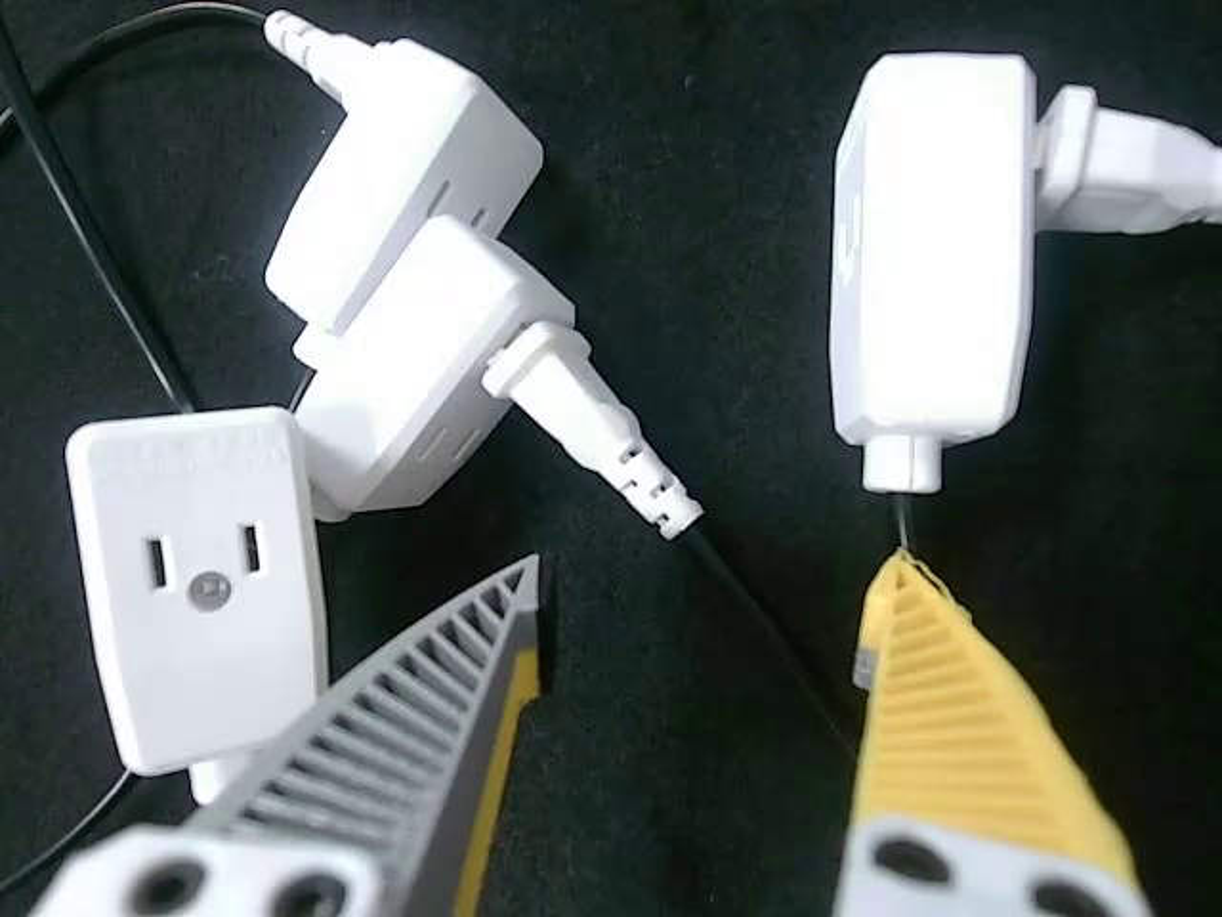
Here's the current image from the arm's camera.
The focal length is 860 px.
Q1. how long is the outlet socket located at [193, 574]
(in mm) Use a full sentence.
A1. The object referred to as the outlet socket located at [193, 574] is roughly 47 mm long.

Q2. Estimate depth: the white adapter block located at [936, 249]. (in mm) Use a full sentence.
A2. The white adapter block located at [936, 249] lies at roughly 106 mm from the camera.

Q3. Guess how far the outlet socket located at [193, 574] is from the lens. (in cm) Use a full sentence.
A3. The distance from the camera to the outlet socket located at [193, 574] is 12 cm.

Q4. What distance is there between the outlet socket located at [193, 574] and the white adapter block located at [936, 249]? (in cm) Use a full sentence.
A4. From the outlet socket located at [193, 574] to the white adapter block located at [936, 249] it is 11 cm.

